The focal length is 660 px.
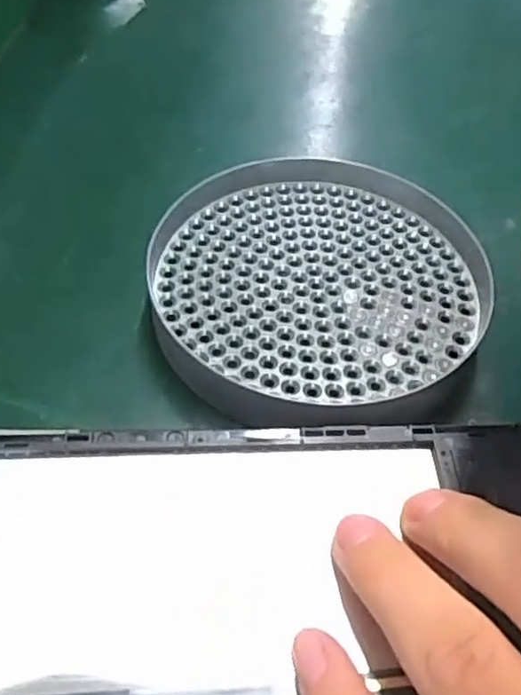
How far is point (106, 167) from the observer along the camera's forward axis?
0.924 ft

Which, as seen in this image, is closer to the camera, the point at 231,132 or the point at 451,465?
the point at 451,465

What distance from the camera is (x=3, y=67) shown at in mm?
313

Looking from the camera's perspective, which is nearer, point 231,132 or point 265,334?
point 265,334

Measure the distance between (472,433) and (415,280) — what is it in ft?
0.24

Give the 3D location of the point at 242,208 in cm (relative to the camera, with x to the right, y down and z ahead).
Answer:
(-0.7, -5.3, 25.2)

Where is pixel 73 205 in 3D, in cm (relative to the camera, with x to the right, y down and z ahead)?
(-7.6, -5.8, 26.5)

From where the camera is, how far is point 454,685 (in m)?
0.11

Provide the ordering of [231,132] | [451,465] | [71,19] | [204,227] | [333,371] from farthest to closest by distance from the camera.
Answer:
[71,19] → [231,132] → [204,227] → [333,371] → [451,465]

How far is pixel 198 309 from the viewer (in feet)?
0.72

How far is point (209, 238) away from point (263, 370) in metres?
0.06

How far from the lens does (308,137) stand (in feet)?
0.99

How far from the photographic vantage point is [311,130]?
0.31 metres

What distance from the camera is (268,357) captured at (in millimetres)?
208

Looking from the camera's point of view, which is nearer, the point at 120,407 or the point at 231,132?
the point at 120,407

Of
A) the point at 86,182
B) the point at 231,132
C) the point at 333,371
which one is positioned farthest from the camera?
the point at 231,132

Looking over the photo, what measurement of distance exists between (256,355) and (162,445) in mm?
50

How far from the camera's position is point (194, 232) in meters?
0.24

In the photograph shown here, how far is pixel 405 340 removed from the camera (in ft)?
0.71

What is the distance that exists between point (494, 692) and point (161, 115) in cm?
27.3

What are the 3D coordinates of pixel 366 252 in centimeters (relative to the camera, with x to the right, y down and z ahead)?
(3.8, -3.5, 24.0)

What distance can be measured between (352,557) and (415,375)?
79 millimetres

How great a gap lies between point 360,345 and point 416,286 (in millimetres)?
35
